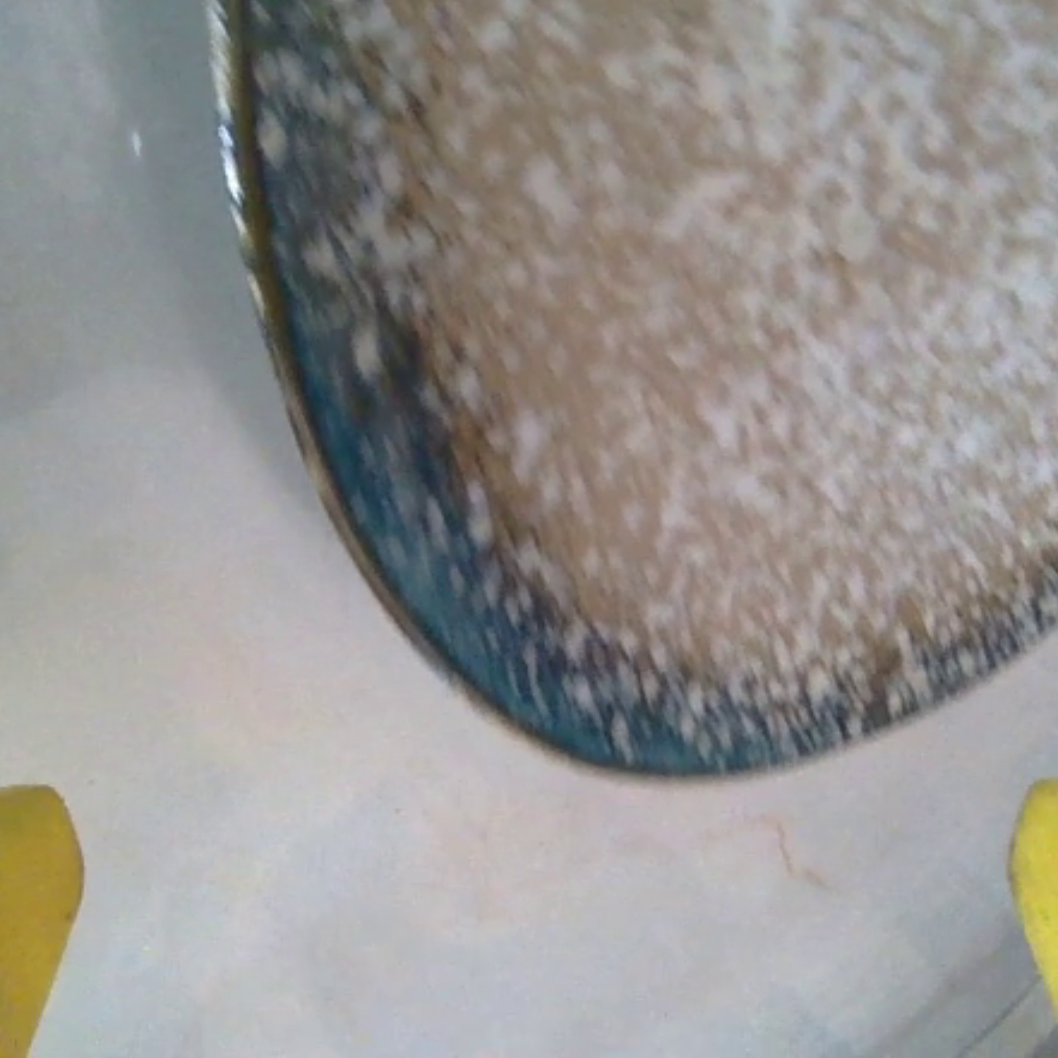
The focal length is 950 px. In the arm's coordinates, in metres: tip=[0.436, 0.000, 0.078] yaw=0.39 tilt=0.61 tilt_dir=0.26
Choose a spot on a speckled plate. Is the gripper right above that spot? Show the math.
Speckled plate: pixel (591, 692)
Where the gripper would land: (323, 580)
Error right in the picture ≈ 0.035 m
Error up in the picture ≈ -0.026 m
Picture right, in the arm's axes = (cos(yaw), sin(yaw)) = (cos(0.39), sin(0.39)) = (0.925, 0.380)
Picture up, in the arm's axes = (-sin(yaw), cos(yaw)) = (-0.380, 0.925)
Move = error right × picture right + error up × picture up = 0.035 × (0.925, 0.380) + (-0.026) × (-0.380, 0.925) = (0.042, -0.011) m
Goal = tip + move = (0.436, 0.000) + (0.042, -0.011) = (0.478, -0.011) m
Length of the move = √(0.042² + (-0.011)²) = 0.043 m
Lined up (within 0.02 m)? 0.043 ≥ 0.02, so no
